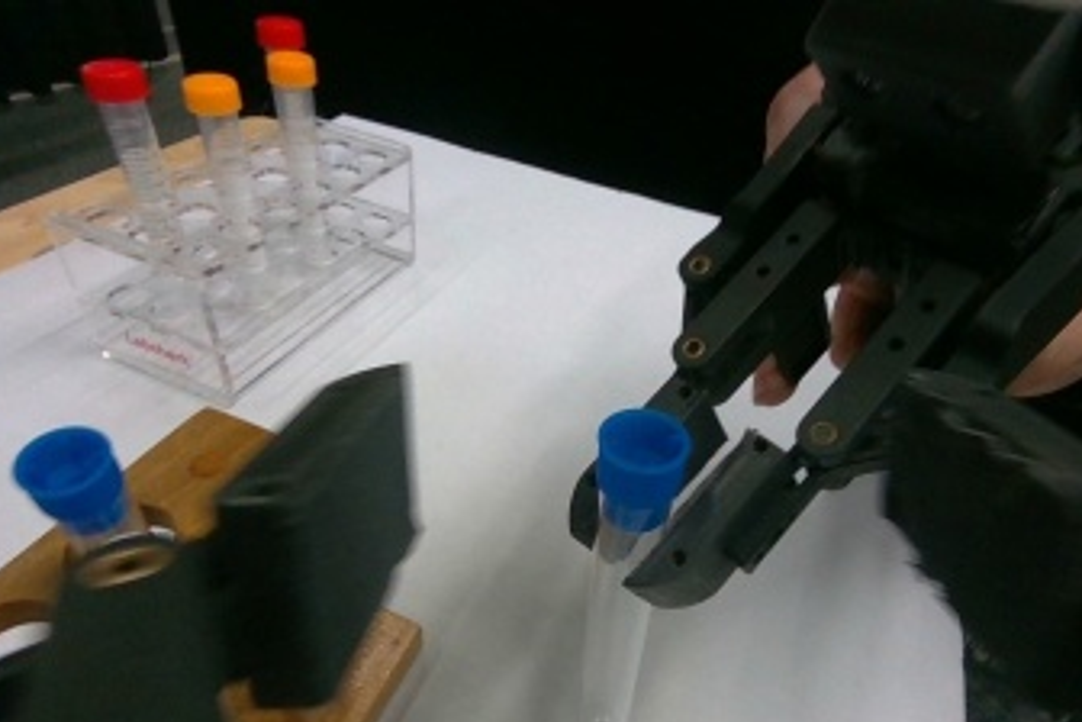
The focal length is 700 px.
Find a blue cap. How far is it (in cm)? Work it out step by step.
Position in the image: (66, 472)
Edge pixels: (42, 436), (117, 525)
Apparent size = sqrt((117 - 42)**2 + (525 - 436)**2) = 116 px
Real size ~ 2.2 cm
Distance = focal length * real size / apparent size = 700 * 2.2 / 116 = 13.3 cm
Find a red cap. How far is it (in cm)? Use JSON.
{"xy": [114, 75], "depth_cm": 27.4}
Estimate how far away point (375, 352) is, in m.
0.361
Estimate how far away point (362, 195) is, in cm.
48.1
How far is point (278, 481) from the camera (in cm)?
6.9
